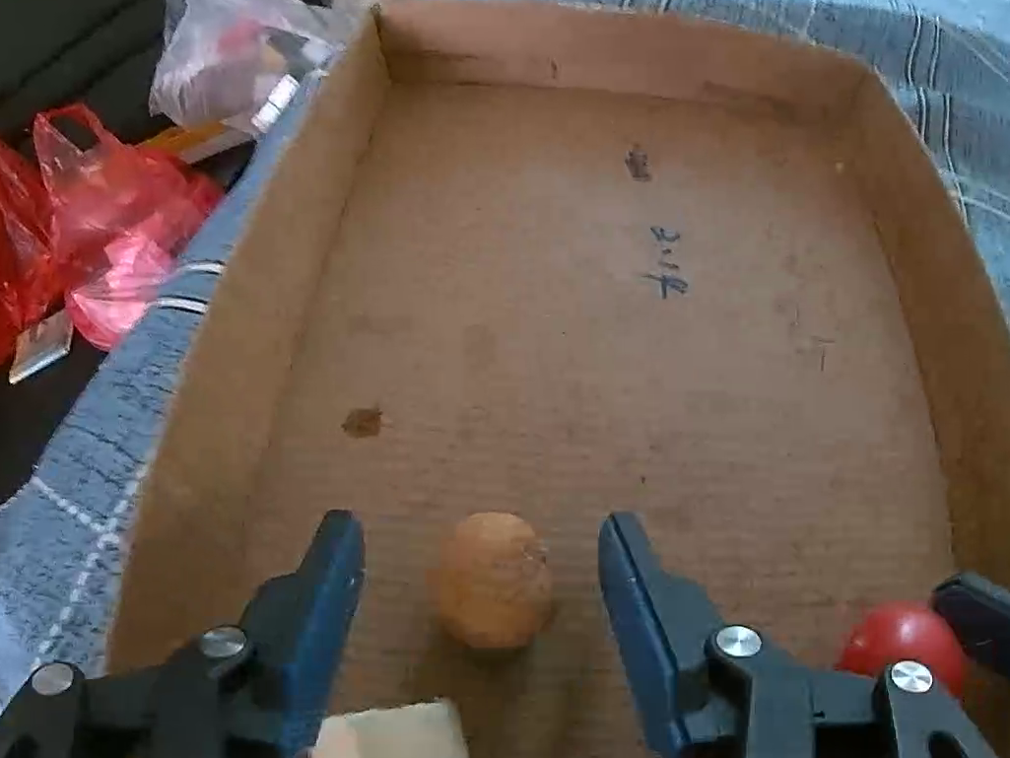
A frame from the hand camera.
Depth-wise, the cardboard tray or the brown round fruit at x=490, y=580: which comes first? the brown round fruit
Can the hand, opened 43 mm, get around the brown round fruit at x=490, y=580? yes
